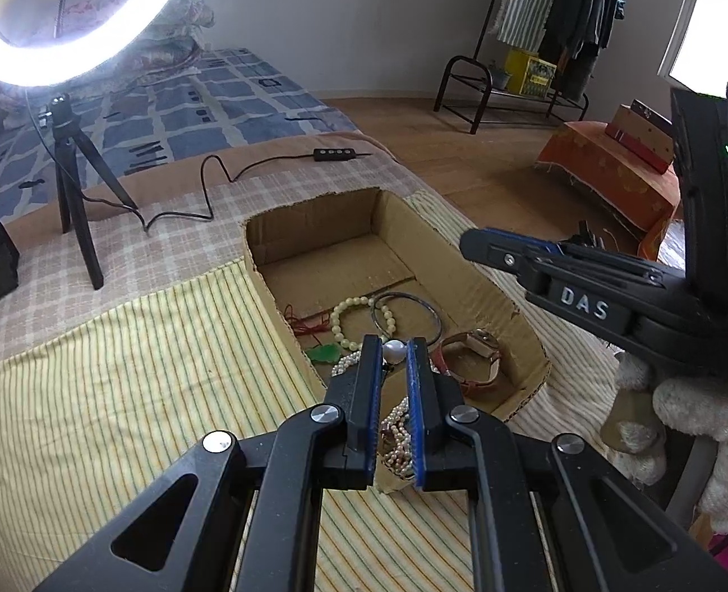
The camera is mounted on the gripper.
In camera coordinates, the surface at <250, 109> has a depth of 66.3 centimeters.
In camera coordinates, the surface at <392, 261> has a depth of 37.2 centimeters.
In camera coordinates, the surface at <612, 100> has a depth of 201.7 centimeters.
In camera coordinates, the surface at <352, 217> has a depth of 37.0 centimeters.
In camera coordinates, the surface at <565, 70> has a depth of 166.1 centimeters.
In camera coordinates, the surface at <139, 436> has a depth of 21.2 centimeters.
